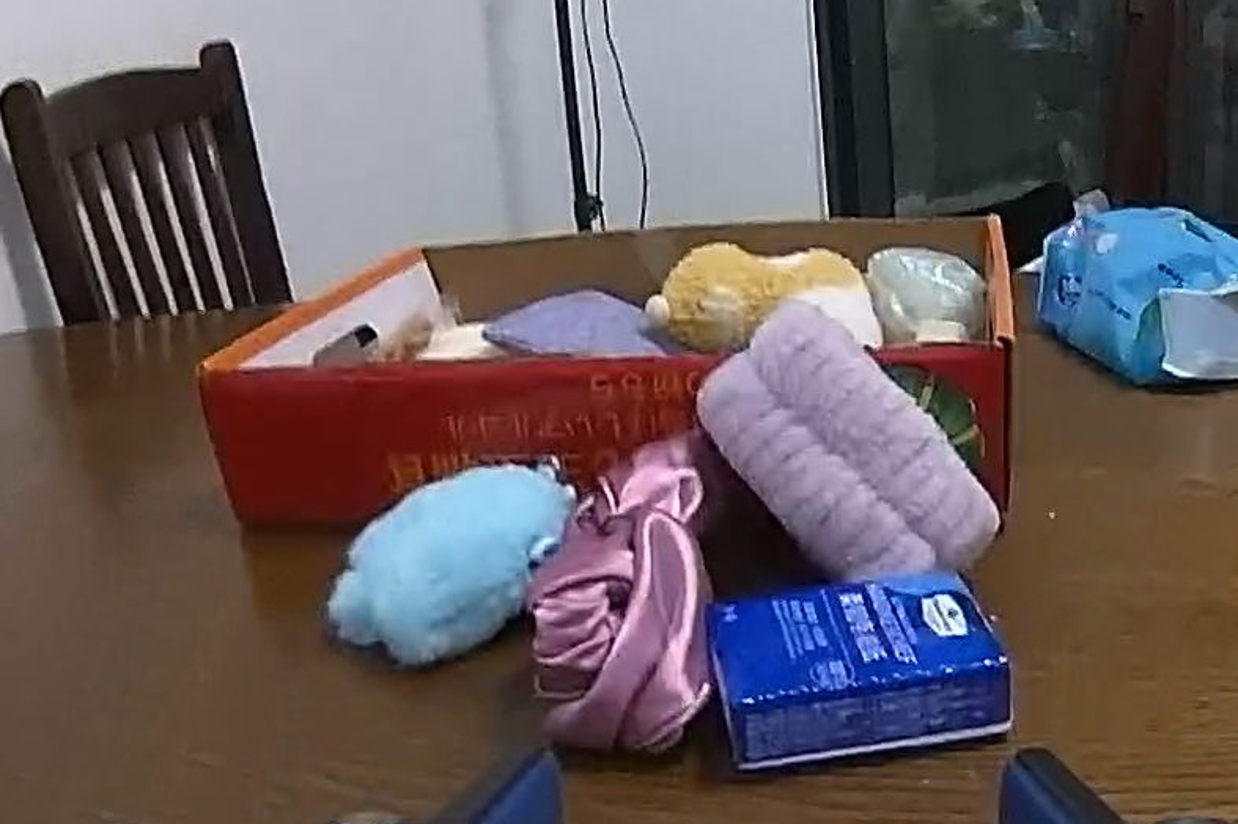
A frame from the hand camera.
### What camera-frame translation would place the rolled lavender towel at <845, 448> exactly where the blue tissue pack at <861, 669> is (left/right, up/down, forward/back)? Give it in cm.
Right: 0.1 cm / down: 5.8 cm / back: 5.7 cm.

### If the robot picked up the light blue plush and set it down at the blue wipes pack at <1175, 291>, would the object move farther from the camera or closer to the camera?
Farther.

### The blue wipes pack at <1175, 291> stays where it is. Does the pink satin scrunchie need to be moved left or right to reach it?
Right.

